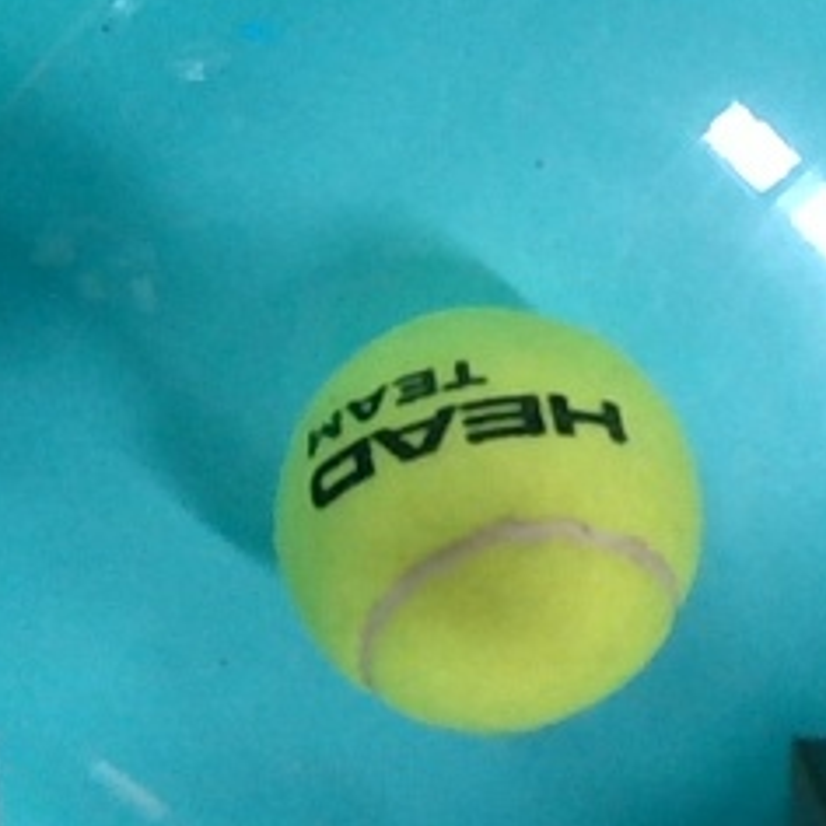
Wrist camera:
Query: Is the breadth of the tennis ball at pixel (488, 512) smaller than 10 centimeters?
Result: Yes.
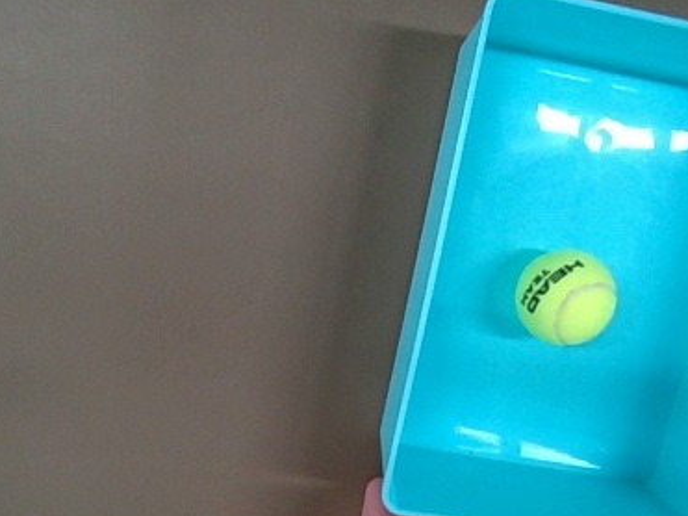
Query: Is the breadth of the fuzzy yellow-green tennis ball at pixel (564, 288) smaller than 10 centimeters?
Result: Yes.
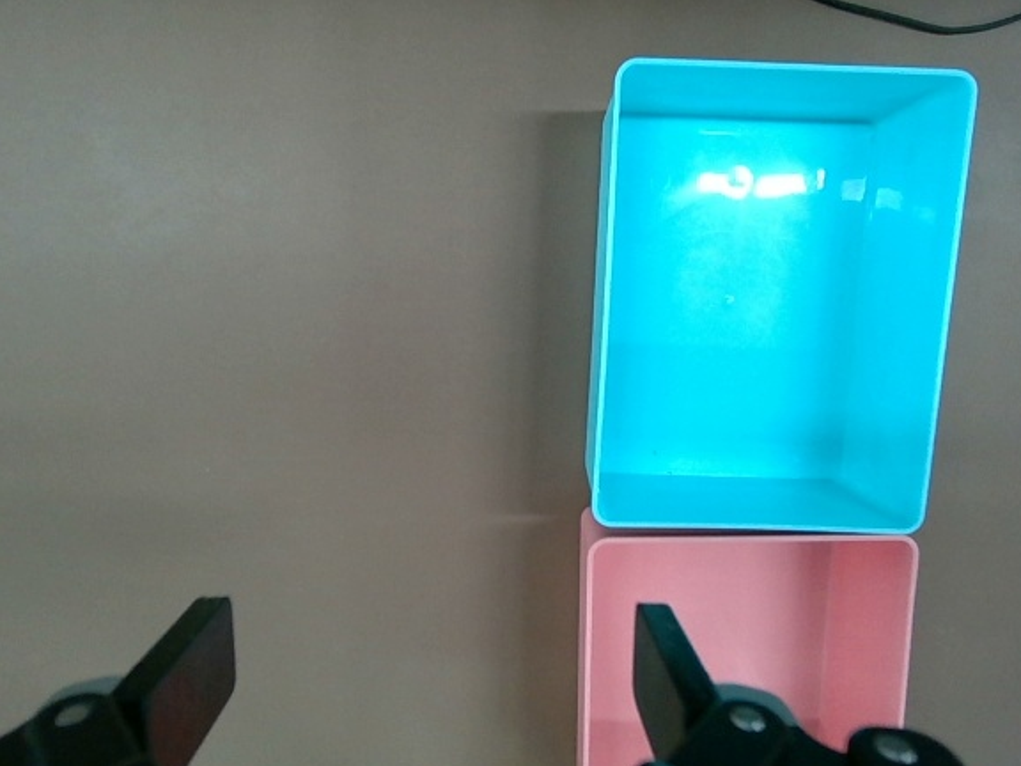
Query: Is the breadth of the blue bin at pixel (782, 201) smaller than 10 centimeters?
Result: No.
